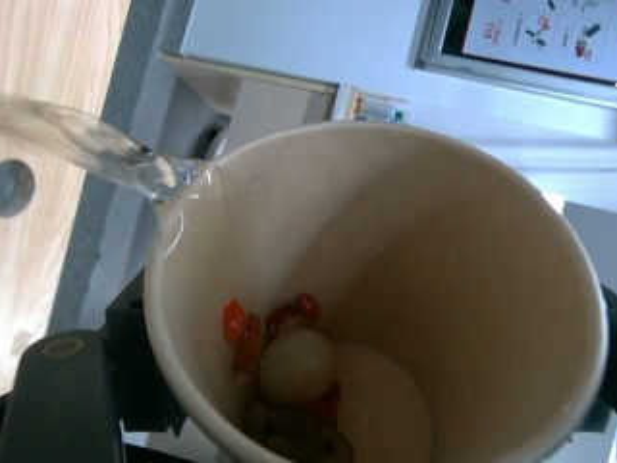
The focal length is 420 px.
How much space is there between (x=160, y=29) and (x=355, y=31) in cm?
69.1

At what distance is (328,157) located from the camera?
0.097 m

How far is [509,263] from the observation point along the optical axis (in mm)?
88

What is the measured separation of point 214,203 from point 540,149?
1.699 metres

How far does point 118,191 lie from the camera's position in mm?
1528

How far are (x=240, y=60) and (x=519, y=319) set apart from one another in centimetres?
156.6

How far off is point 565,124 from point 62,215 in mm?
1432

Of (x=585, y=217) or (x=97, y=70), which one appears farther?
(x=585, y=217)

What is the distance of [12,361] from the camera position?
400mm

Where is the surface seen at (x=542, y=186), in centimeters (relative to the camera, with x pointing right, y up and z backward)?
(111.6, 21.6, -197.3)

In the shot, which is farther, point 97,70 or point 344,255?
point 97,70

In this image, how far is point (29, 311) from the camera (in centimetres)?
40.5

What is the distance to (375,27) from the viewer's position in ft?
4.611

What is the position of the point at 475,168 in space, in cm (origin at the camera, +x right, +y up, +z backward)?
(3.6, 1.4, -9.0)

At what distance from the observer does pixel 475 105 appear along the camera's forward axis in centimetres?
135.9

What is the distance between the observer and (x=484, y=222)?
0.301ft

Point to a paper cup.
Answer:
[376,290]

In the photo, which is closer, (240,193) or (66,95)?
(240,193)
